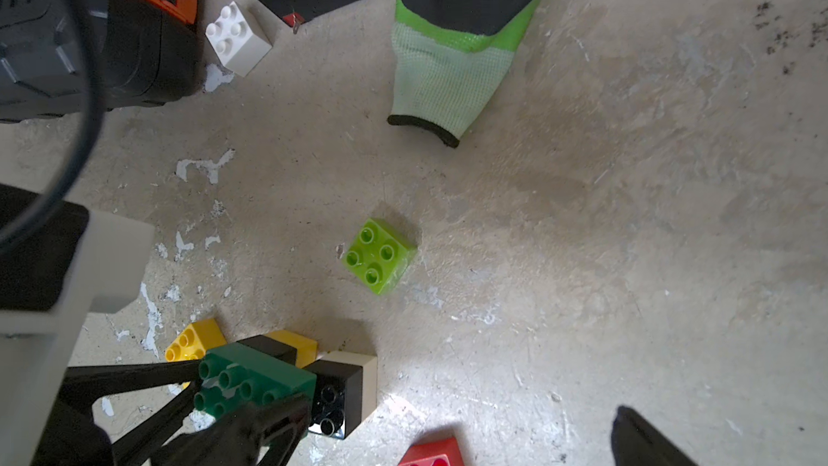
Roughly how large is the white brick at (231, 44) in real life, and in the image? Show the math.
Physical span ≈ 3.8 cm
Edge pixels: (218, 59), (255, 19)
Span in the image = √((255 − 218)² + (59 − 19)²) = 54 px
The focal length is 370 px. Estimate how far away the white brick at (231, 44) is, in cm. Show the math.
Depth = focal length × physical span / span in the image = 370 × 3.8 / 54 = 26.0 cm
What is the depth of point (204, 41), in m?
0.29
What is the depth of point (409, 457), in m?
0.21
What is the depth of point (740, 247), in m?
0.18
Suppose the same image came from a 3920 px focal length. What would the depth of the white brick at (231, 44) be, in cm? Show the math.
Depth = focal length × physical span / span in the image = 3920 × 3.8 / 54 = 275.9 cm
